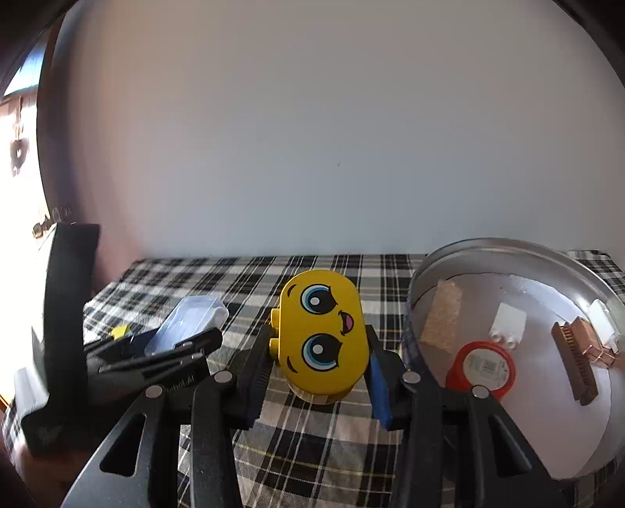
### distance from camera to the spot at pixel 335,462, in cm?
12.2 centimetres

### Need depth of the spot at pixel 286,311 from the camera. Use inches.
4.2 inches

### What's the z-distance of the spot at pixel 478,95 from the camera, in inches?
7.9 inches

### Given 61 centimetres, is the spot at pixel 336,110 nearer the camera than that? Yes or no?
Yes

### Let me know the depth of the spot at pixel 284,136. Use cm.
29.9 centimetres

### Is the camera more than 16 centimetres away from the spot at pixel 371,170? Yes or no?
Yes

